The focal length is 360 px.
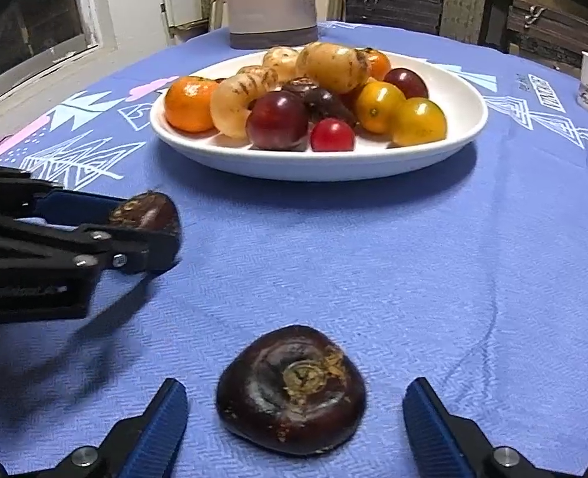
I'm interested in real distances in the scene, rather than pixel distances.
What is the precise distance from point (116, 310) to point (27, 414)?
66 millimetres

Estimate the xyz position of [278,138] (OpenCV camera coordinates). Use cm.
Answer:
(-0.9, -6.1, 21.5)

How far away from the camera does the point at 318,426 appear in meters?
0.094

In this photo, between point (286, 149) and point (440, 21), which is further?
point (440, 21)

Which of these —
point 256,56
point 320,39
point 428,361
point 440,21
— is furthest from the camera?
point 440,21

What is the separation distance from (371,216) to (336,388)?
112 millimetres

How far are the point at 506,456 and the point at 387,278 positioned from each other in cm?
10.2

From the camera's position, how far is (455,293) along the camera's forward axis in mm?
150

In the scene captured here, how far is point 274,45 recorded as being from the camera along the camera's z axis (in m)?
0.545

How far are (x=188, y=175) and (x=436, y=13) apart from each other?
4.702 feet

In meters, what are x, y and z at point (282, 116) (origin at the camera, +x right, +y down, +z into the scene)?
(-0.007, -0.074, 0.210)

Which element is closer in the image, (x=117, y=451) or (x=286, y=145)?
(x=117, y=451)

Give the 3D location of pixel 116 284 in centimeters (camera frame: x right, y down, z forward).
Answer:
(-8.9, 2.0, 16.5)

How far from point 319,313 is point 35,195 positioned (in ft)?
0.489

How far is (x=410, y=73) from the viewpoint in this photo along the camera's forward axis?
0.809 ft

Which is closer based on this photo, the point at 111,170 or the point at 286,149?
the point at 286,149

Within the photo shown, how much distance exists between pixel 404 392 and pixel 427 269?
65 mm

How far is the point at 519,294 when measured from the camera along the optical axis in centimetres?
14.7

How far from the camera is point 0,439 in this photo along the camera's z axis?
0.328 feet

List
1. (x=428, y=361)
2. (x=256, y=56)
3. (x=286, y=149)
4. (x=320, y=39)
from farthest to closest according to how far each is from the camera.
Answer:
(x=320, y=39) > (x=256, y=56) > (x=286, y=149) > (x=428, y=361)

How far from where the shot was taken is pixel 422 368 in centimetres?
12.3

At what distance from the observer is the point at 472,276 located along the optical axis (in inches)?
6.18

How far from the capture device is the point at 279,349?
0.111 metres
